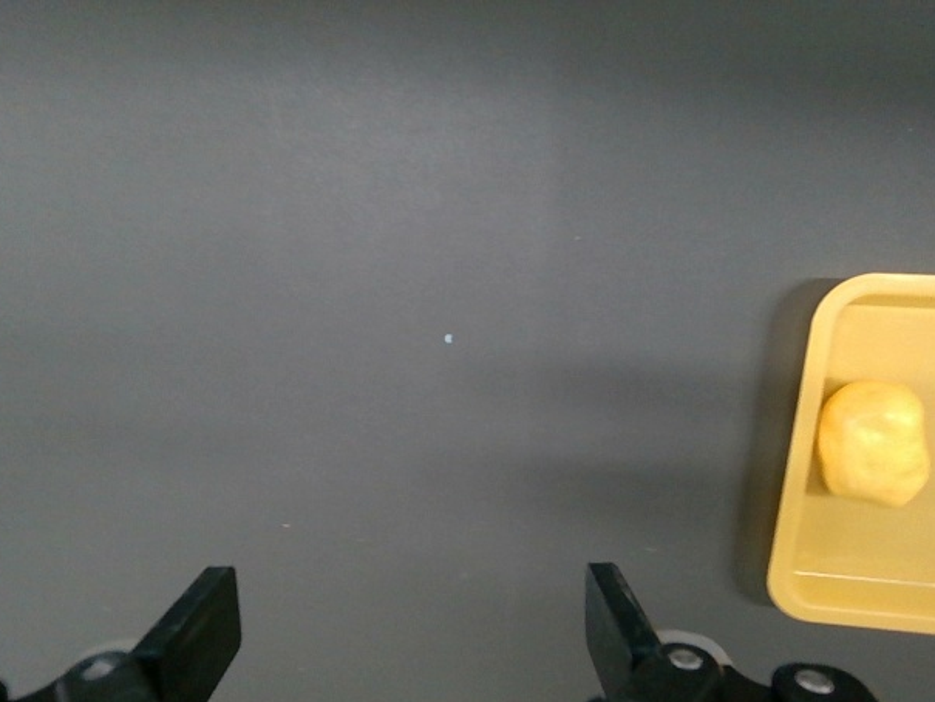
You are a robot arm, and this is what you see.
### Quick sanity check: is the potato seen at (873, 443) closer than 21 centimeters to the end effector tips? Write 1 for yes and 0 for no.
0

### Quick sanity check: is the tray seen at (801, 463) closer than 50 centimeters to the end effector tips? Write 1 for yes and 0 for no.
1

